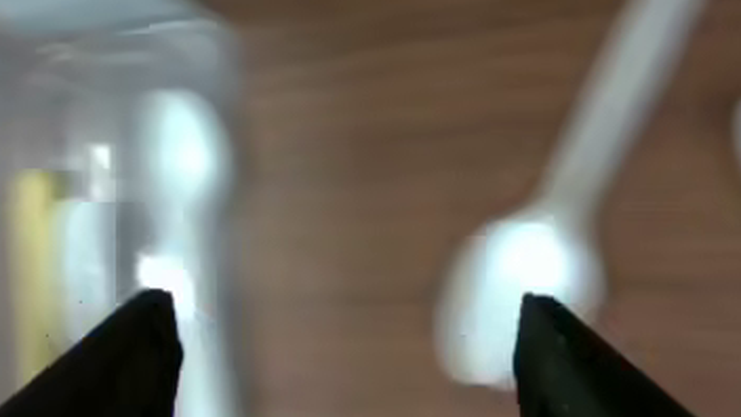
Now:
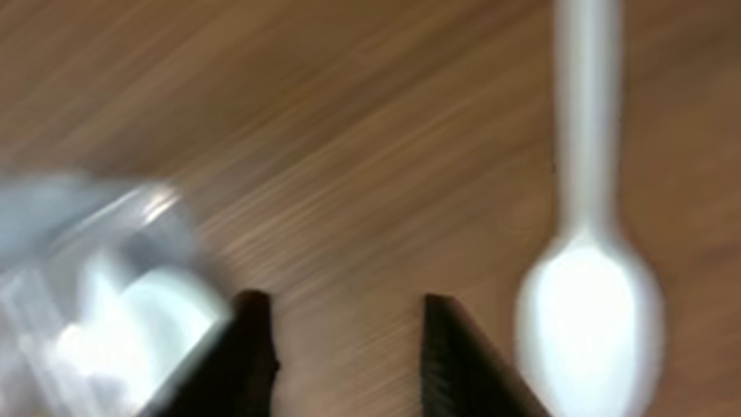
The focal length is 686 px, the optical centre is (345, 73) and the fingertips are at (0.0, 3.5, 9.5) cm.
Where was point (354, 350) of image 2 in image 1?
[315, 227]
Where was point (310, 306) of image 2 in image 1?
[293, 180]
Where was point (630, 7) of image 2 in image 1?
[693, 43]
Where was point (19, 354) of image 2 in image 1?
[52, 114]
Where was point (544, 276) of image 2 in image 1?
[502, 232]
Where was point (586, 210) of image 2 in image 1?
[566, 194]
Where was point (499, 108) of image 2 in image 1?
[529, 81]
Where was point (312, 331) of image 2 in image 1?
[285, 200]
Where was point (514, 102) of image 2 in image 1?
[544, 81]
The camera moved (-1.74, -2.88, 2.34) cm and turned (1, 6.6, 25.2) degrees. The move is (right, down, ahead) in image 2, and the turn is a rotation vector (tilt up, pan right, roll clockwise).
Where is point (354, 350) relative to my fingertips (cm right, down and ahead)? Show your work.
In image 1: (315, 227)
Lens distortion: small
Without the rotation = (315, 227) rotated by (-1, -6.6, -25.2) degrees = (310, 256)
Shift in y = 256 - 350 = -94 px
Pixels from centre = 256 - 73 = 183 px
Depth = (focal length * move down - pixels from centre * move ahead) / shift = (686 * (-2.88) - 183 * 2.34) / (-94) = (-1975.68 - 428.22) / (-94) = -2403.9 / (-94) = 25.6 cm
Right of the camera = (x - centre x) * depth / focal length = (354 - 345) * 25.6 / 686 = 0.3 cm
Down from the camera = (y - centre y) * depth / focal length = (350 - 73) * 25.6 / 686 = 10.3 cm
From the fingertips = (right, down, depth) - fingertips = (0.3, 10.3, 25.6) - (0.0, 3.5, 9.5) = (0.3, 6.8, 16.1) cm
If I closed now, would that point be between the fingertips? no
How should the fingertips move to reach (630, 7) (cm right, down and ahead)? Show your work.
In image 1: (693, 43)
Lens distortion: small
Without the rotation = (693, 43) rotated by (-1, -6.6, -25.2) degrees = (560, -66)
Shift in y = -66 - 7 = -73 px
Pixels from centre = -66 - 73 = -139 px
Depth = (focal length * move down - pixels from centre * move ahead) / shift = (686 * (-2.88) - (-139) * 2.34) / (-73) = (-1975.68 - (-325.26)) / (-73) = -1650.42 / (-73) = 22.6 cm
Right of the camera = (x - centre x) * depth / focal length = (630 - 345) * 22.6 / 686 = 9.4 cm
Down from the camera = (y - centre y) * depth / focal length = (7 - 73) * 22.6 / 686 = -2.2 cm
From the fingertips = (right, down, depth) - fingertips = (9.4, -2.2, 22.6) - (0.0, 3.5, 9.5) = (9.4, -5.7, 13.1) cm
If I closed now, would that point be between the fingertips? no
